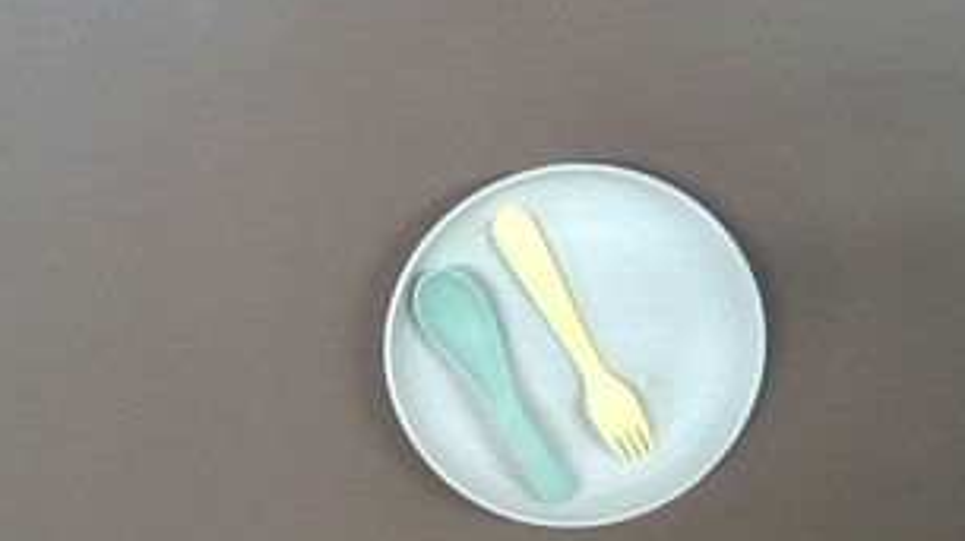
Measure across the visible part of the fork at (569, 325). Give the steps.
Actual span ≈ 16.0 cm
Opposite edges: (505, 206), (641, 460)
Span in pixels = sqrt((641 - 505)^2 + (460 - 206)^2) = 288 px
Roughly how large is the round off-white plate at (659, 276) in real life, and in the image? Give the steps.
Actual span ≈ 20.3 cm
Opposite edges: (384, 346), (764, 346)
Span in pixels = 764 - 384 = 380 px
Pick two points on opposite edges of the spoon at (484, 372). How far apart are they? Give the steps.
Actual span ≈ 14.6 cm
Opposite edges: (433, 269), (549, 501)
Span in pixels = sqrt((549 - 433)^2 + (501 - 269)^2) = 259 px
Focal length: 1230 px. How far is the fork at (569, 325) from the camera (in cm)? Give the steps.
Depth = focal length * actual span / span in pixels = 1230 * 16.0 / 288 = 68.3 cm
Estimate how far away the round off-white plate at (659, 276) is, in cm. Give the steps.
Depth = focal length * actual span / span in pixels = 1230 * 20.3 / 380 = 65.7 cm
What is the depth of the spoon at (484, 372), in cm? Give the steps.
Depth = focal length * actual span / span in pixels = 1230 * 14.6 / 259 = 69.3 cm
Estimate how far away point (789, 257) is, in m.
0.655
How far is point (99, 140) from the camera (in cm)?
64.8
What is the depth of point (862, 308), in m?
0.660
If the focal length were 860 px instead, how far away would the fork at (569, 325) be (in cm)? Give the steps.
Depth = focal length * actual span / span in pixels = 860 * 16.0 / 288 = 47.8 cm
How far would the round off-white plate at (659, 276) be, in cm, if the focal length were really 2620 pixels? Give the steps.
Depth = focal length * actual span / span in pixels = 2620 * 20.3 / 380 = 140.0 cm
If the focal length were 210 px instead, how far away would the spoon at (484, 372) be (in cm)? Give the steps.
Depth = focal length * actual span / span in pixels = 210 * 14.6 / 259 = 11.8 cm
